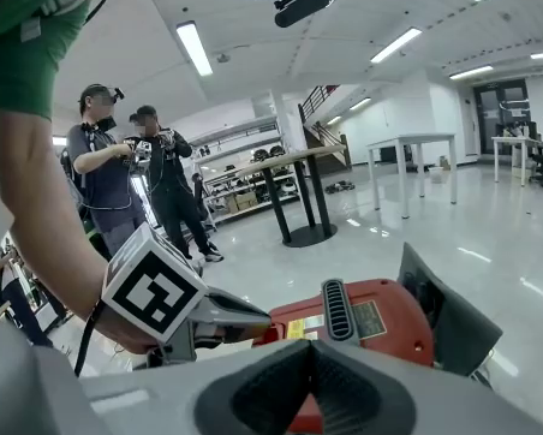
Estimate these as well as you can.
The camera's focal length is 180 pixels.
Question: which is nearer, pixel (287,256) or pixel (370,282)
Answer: Of pixel (287,256) and pixel (370,282), the camera is closer to pixel (370,282).

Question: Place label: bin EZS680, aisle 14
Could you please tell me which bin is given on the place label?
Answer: Bin EZS680

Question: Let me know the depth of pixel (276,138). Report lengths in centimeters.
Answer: From the lens, pixel (276,138) is about 391 cm away.

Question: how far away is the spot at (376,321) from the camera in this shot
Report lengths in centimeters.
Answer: The scene depth at the spot at (376,321) is 17 cm.

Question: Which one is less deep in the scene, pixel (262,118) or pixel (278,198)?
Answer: Of pixel (262,118) and pixel (278,198), the one in front from the camera's view is pixel (278,198).

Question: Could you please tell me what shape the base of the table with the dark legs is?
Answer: The base of that table is a flat, round disc.

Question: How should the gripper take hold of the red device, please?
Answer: Gently, by its solid casing.

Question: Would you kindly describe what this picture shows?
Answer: A gripper's view of a bright indoor workspace shows a red device up close, an arm beside a cube with a black-and-white marker, and two people standing near tables and shelves.

